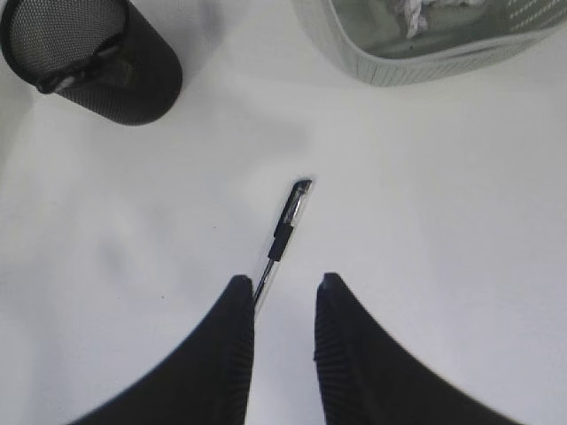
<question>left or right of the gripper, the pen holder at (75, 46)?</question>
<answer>Left</answer>
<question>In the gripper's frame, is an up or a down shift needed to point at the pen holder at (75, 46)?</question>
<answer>Up</answer>
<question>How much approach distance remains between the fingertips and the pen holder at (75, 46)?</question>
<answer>Approx. 10.1 in</answer>
